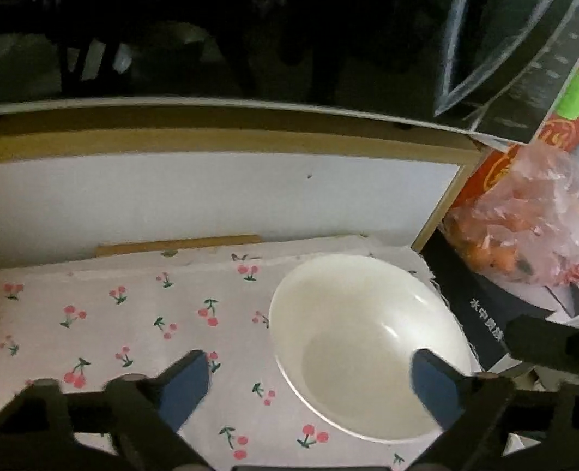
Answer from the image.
### How far does the camera sit from the spot at pixel (54, 87)?
Approx. 13.2cm

### The spot at pixel (506, 9) from the spot at pixel (62, 277), distance?
Approx. 28.8cm

### Camera distance of the spot at pixel (506, 9)?
Approx. 16.2cm

### Camera distance of the spot at pixel (80, 110)?
Approx. 20.1cm

### Give me the depth of the spot at pixel (331, 273).
Approx. 22.5cm

### What's the distance from my viewpoint to the spot at pixel (36, 189)?
Approx. 19.9cm

### How far does the spot at pixel (54, 87) sit from the spot at pixel (393, 306)?
Approx. 21.0cm

